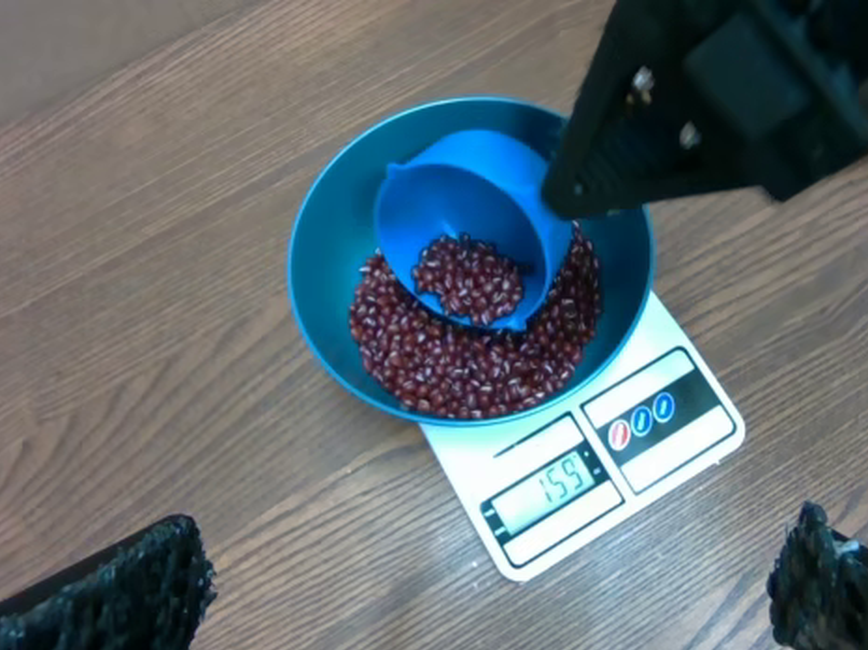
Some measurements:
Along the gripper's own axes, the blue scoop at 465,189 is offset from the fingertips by 17 mm to the left, 11 mm up and 207 mm forward.
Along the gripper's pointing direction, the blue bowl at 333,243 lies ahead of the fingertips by 226 mm.
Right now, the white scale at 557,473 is 230 mm from the gripper tips.
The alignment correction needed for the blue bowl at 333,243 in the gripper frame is 86 mm to the left and 20 mm down.
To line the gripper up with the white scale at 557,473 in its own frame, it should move 29 mm to the right and 133 mm down.
